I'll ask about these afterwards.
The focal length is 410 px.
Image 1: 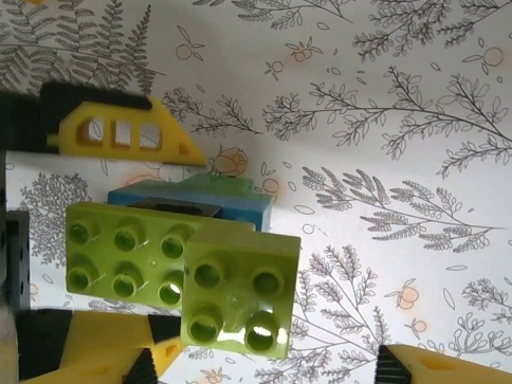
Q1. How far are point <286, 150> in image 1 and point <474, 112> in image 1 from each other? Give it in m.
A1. 0.099 meters or so.

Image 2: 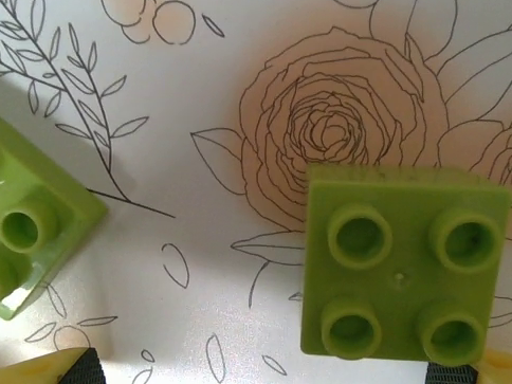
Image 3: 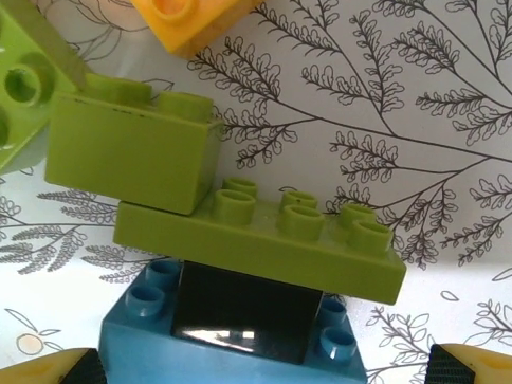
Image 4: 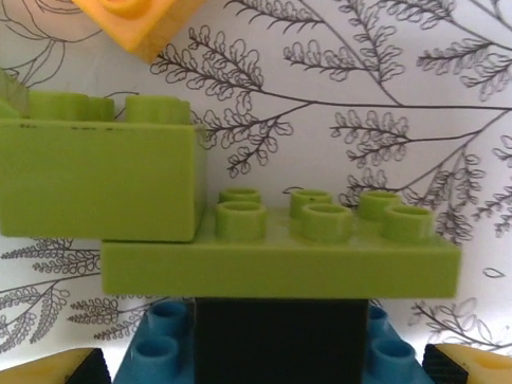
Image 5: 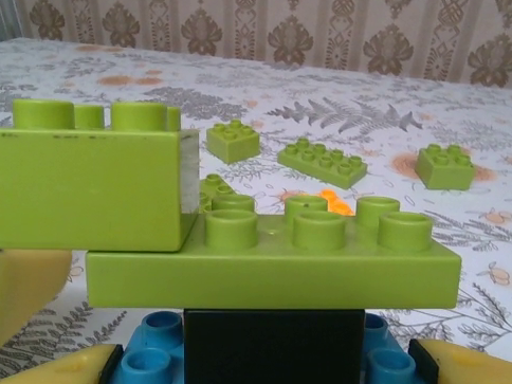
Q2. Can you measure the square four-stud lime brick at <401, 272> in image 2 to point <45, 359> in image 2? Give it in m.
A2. That's roughly 0.072 meters.

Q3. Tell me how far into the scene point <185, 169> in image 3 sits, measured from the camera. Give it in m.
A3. Its depth is about 0.085 meters.

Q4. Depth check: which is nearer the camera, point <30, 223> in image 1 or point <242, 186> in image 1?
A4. Pretty sure it's point <242, 186> in image 1.

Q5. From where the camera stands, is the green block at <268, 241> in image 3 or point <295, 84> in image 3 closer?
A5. The green block at <268, 241> in image 3.

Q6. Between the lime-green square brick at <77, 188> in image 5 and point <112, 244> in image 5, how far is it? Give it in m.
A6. Around 0.010 meters.

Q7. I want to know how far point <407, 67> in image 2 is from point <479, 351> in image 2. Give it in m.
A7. 0.052 meters

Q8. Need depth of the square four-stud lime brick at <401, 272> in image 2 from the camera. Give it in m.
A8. Estimated at 0.066 meters.

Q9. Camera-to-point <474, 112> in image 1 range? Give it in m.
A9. The camera is 0.212 meters from point <474, 112> in image 1.

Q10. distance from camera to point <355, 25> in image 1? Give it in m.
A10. The camera is 0.214 meters from point <355, 25> in image 1.

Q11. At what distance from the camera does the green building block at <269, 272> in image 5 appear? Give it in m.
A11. The green building block at <269, 272> in image 5 sits about 0.067 meters away.

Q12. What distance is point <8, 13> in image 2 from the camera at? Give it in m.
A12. Point <8, 13> in image 2 sits about 0.082 meters away.

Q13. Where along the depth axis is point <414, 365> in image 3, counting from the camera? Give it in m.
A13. 0.127 meters, roughly.

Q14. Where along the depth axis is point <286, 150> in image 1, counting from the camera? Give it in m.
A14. Depth: 0.229 meters.

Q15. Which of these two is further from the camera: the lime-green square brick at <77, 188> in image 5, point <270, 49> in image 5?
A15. It would be point <270, 49> in image 5.

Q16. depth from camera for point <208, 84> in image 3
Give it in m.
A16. It's 0.112 meters away.

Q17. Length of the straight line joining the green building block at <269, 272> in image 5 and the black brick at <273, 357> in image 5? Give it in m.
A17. Just about 0.016 meters.

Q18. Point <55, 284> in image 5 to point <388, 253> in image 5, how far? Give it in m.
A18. Estimated: 0.113 meters.

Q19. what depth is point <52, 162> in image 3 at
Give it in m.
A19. I'd say 0.086 meters.

